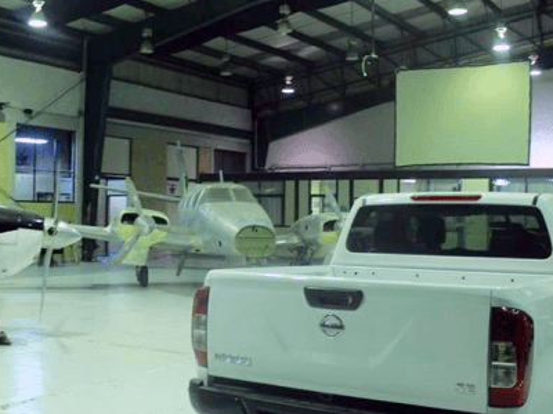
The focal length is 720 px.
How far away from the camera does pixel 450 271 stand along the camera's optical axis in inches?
176

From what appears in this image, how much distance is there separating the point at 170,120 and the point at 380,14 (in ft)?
28.0

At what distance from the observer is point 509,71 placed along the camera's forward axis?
2037 cm

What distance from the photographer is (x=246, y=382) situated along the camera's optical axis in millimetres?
3410

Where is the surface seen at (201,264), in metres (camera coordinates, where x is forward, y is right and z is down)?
(21.54, -2.28, 1.74)

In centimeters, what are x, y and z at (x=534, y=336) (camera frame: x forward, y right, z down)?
(294, 102, 51)

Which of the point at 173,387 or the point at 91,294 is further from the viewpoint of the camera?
the point at 91,294

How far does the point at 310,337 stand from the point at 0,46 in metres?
18.5

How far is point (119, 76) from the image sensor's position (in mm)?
24282

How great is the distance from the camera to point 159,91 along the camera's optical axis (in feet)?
85.1

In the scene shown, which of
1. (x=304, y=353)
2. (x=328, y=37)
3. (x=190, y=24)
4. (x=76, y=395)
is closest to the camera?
(x=304, y=353)

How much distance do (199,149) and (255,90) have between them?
4.55 metres

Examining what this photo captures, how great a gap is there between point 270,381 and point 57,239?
5618 mm

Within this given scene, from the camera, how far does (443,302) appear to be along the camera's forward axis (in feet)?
9.75

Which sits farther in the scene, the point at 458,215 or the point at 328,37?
the point at 328,37

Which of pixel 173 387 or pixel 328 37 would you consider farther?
pixel 328 37

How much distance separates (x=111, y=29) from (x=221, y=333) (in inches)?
772

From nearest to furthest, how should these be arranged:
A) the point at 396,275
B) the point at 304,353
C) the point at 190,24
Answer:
the point at 304,353 → the point at 396,275 → the point at 190,24

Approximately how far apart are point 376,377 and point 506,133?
18670mm

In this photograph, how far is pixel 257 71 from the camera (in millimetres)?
29127

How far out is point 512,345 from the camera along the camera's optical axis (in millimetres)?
2889

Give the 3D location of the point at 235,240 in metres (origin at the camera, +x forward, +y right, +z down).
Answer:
(13.22, -0.76, 0.63)

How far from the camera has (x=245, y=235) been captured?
13.1 meters
